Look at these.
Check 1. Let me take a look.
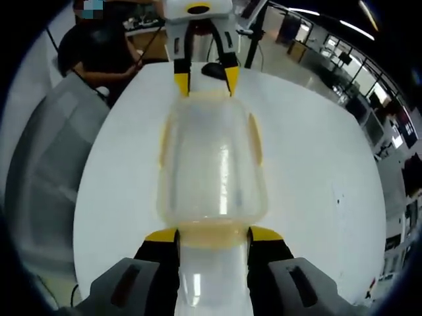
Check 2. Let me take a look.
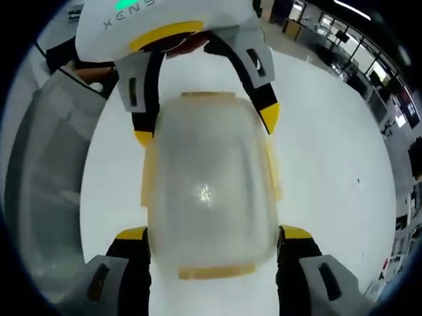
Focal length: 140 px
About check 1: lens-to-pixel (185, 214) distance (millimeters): 169
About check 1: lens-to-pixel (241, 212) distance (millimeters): 176
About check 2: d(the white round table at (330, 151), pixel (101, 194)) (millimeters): 427
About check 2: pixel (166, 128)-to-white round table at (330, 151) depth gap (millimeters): 53
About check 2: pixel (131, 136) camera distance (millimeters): 200
